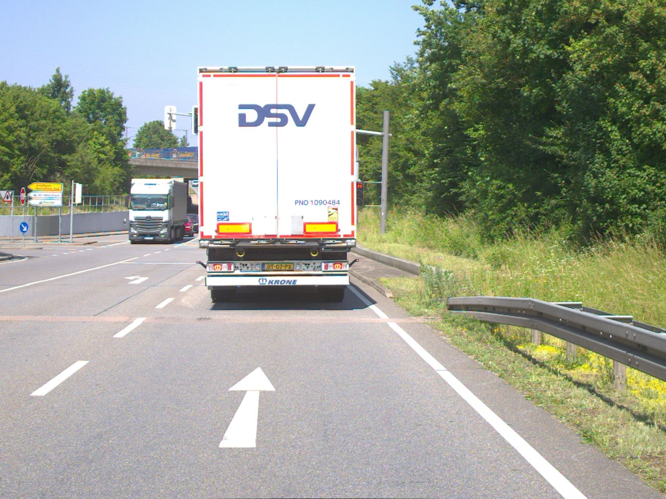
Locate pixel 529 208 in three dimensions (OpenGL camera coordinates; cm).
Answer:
(520, 108, -3774)

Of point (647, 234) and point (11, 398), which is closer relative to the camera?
point (11, 398)

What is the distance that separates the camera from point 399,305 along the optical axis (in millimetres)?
25180

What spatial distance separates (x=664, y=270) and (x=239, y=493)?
51.9ft

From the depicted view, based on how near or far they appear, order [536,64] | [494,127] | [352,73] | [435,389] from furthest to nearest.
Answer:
1. [494,127]
2. [536,64]
3. [352,73]
4. [435,389]

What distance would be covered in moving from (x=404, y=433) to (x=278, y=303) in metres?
15.1

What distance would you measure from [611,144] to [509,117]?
12.3 m

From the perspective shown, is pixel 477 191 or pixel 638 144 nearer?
pixel 638 144

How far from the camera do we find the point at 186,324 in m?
20.1

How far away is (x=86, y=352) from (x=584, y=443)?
7.53m

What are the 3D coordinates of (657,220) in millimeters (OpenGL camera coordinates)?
(6272, 562, -27618)

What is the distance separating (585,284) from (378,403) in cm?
1341

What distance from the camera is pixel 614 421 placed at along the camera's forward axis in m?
10.5

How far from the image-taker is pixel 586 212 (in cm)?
3547

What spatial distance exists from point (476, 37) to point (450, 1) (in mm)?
4619

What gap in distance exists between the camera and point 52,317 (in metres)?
21.1

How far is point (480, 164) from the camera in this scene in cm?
5026

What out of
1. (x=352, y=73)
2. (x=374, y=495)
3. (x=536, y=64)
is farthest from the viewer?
(x=536, y=64)

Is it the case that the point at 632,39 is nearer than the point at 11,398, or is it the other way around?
the point at 11,398

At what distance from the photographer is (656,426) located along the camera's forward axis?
10.1m

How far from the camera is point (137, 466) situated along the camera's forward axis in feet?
28.5

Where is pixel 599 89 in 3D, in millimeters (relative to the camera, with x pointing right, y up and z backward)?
(5614, 3354, -30099)

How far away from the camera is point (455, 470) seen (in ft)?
28.4
